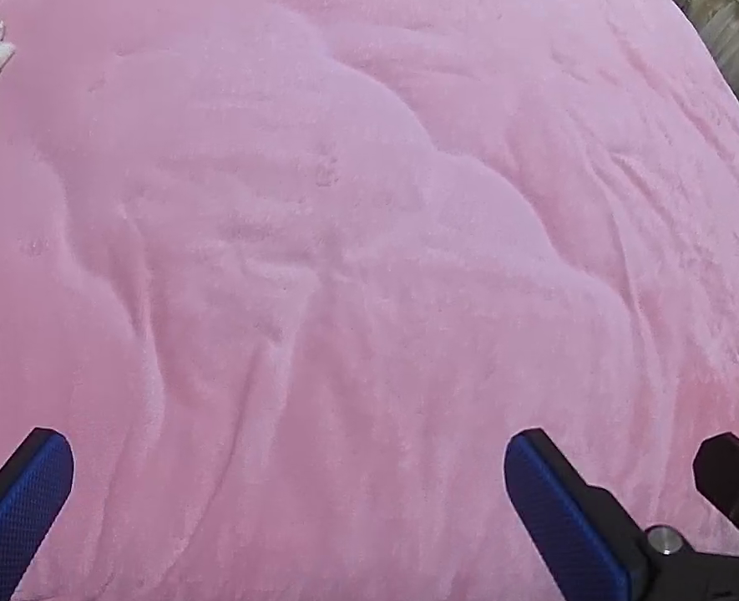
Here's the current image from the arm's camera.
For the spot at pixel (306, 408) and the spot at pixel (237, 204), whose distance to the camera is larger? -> the spot at pixel (237, 204)
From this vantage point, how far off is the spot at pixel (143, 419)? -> 38.4 centimetres
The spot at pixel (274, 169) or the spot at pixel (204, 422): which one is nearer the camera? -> the spot at pixel (204, 422)
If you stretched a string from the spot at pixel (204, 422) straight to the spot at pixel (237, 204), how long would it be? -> 21.2 centimetres
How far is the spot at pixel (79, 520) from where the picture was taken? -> 34.2 centimetres
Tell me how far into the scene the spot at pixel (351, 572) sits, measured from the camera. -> 37.0 centimetres
